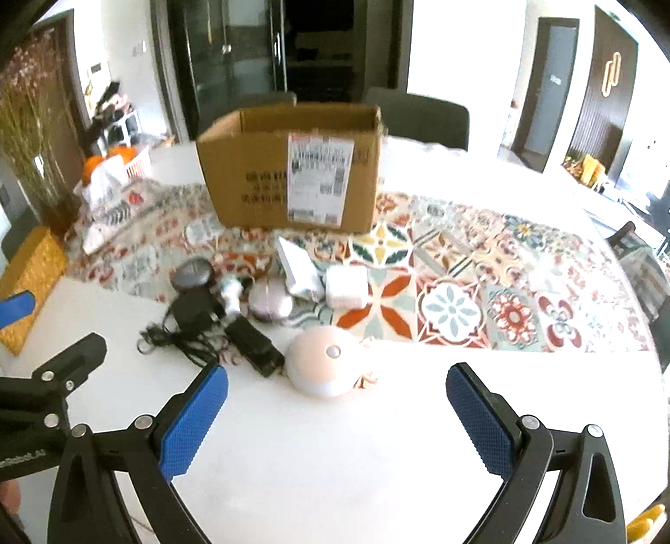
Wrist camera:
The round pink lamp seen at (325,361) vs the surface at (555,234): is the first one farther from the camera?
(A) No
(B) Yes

A

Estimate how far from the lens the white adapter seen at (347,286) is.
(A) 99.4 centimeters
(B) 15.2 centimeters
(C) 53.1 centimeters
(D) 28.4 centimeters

D

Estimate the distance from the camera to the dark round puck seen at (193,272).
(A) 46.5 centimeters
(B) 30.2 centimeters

B

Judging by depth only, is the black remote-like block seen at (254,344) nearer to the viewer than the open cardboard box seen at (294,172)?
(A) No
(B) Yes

B

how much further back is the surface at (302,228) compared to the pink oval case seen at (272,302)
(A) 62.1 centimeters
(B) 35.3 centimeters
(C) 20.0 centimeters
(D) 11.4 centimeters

D

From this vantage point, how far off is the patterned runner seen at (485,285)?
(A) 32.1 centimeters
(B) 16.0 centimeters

A

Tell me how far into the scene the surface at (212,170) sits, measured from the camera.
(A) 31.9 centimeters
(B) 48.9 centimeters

A

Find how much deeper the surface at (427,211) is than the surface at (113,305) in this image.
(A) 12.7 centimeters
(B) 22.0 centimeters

A

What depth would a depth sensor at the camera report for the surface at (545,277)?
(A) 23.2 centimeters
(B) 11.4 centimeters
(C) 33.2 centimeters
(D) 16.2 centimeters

C

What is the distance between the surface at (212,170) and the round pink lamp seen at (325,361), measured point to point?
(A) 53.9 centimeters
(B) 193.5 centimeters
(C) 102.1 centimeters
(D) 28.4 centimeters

D

